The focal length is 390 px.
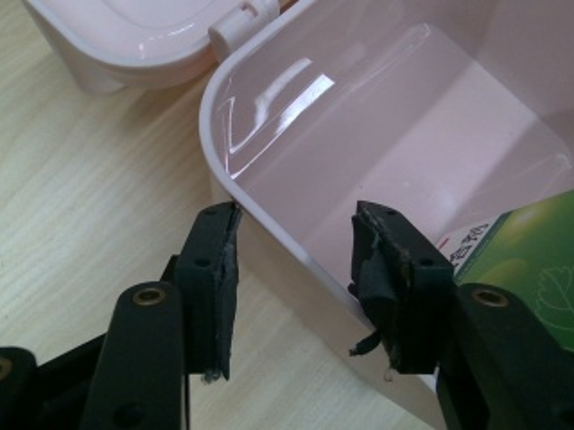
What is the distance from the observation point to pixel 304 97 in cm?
24.3

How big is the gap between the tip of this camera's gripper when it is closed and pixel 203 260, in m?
0.041

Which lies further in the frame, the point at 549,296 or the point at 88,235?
the point at 88,235

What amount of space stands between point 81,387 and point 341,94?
0.740ft

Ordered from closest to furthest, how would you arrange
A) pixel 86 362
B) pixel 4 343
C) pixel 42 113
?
pixel 86 362 < pixel 4 343 < pixel 42 113

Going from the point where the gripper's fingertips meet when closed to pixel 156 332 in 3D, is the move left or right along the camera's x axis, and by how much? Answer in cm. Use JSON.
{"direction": "left", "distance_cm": 2.3}

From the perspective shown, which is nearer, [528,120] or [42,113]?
[42,113]

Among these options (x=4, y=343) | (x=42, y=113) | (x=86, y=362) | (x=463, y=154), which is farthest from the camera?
(x=463, y=154)

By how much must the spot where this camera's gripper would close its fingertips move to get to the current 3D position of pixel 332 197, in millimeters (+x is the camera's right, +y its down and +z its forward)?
(24, -18, 121)

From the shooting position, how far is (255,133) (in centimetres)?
23.3

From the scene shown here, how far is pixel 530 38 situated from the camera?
0.792ft

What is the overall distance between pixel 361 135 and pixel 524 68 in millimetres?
115

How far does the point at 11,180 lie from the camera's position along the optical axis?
0.205 meters

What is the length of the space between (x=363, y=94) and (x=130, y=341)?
0.750ft

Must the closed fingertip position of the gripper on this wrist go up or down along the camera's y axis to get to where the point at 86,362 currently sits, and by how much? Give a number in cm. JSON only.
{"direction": "down", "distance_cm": 1.8}

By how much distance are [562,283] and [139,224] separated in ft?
0.617

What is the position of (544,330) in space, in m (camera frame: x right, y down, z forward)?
(0.041, 0.018, 0.064)

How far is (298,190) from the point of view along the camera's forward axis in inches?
9.12

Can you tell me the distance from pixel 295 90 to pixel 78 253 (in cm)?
15.6

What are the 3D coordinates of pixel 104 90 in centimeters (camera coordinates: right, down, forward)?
(-10.3, -7.0, 21.3)

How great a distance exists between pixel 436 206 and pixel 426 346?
0.589 ft

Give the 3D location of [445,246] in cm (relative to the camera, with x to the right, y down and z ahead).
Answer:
(8.9, 1.8, 22.4)

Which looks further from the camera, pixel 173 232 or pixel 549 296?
pixel 173 232

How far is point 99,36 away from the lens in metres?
0.120

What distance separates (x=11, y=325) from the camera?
190mm

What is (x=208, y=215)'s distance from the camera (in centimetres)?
9.7

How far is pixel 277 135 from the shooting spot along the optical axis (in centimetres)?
23.6
